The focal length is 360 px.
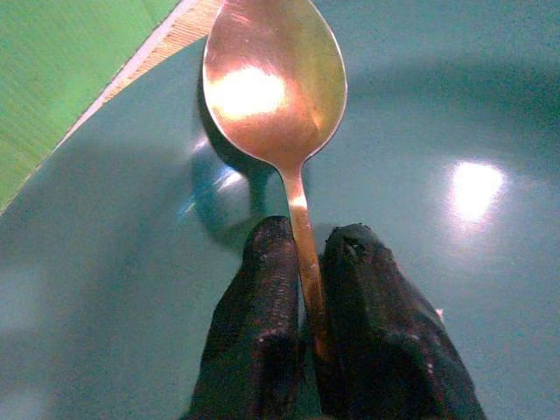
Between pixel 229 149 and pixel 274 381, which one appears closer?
pixel 274 381

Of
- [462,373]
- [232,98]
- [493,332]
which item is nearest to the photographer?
[462,373]

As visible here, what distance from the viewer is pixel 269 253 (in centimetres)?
7.8

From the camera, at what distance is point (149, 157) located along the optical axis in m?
0.12

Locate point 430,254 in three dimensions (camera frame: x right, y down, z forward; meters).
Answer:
(0.040, 0.012, 0.097)

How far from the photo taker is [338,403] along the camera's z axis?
73mm

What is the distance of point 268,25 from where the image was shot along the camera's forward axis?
0.10 metres

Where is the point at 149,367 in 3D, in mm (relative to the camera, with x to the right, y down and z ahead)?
(-35, 41, 94)

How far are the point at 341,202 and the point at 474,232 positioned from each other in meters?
0.04

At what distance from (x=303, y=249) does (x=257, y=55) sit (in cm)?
6.2

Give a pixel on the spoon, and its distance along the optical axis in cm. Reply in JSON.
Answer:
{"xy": [274, 83], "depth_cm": 10.7}

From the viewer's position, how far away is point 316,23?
10.6cm

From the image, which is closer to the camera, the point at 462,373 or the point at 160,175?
the point at 462,373

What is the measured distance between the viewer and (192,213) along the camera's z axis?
0.11 m

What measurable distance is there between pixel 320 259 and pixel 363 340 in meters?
0.03

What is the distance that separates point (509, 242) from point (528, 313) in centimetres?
1.8

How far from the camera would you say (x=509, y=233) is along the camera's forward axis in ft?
0.32

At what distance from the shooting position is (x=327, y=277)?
0.08 meters
